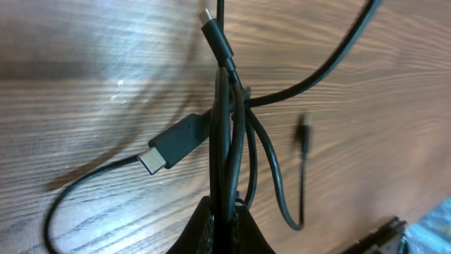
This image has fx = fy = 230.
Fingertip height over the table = 92 mm
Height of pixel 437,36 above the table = 0 mm
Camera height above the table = 163 mm
